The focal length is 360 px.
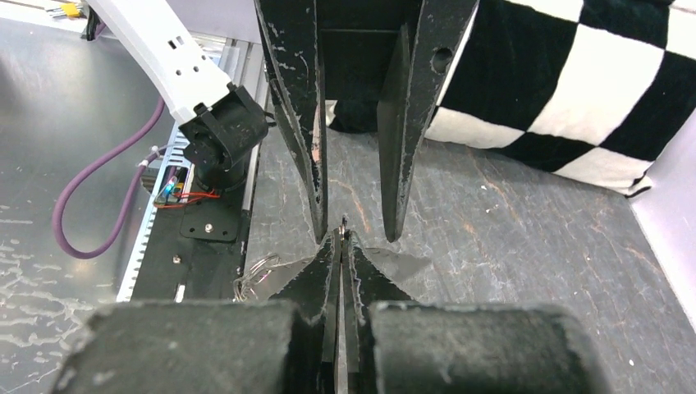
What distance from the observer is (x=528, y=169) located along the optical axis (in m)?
0.668

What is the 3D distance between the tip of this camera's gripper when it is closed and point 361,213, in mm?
379

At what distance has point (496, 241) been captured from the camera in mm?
560

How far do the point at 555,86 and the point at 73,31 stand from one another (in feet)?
2.478

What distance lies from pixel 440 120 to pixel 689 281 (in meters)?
0.512

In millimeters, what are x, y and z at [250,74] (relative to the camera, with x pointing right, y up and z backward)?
(-169, 219, -626)

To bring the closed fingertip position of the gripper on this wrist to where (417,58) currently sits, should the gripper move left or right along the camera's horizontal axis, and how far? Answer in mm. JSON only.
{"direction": "right", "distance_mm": 27}

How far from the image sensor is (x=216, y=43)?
2.122ft

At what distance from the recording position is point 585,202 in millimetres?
656

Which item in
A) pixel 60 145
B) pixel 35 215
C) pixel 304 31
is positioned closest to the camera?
pixel 304 31

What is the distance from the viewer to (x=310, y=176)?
0.148 meters

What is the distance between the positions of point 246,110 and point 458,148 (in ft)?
1.331

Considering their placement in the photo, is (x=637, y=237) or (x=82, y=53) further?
(x=637, y=237)

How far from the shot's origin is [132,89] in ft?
1.793

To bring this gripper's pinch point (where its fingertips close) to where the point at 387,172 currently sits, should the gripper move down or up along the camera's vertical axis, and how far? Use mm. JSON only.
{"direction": "up", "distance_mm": 28}

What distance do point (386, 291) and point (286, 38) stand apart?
90 mm

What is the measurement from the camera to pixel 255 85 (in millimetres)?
614

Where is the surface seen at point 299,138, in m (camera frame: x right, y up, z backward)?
(-0.019, 0.024, -0.140)

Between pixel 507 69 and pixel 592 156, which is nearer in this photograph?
pixel 507 69

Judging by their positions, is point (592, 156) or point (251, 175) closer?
point (251, 175)

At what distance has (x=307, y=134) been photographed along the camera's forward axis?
0.457 ft

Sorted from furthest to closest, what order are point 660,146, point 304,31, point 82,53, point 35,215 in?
point 660,146 → point 82,53 → point 35,215 → point 304,31

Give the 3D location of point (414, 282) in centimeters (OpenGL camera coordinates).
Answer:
(9.3, -11.6, -48.9)

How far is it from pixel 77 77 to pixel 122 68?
0.207 ft

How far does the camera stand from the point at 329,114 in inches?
23.27

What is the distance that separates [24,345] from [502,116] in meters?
0.637

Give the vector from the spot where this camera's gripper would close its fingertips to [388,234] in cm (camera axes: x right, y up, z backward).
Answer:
(2.1, 0.0, -1.6)
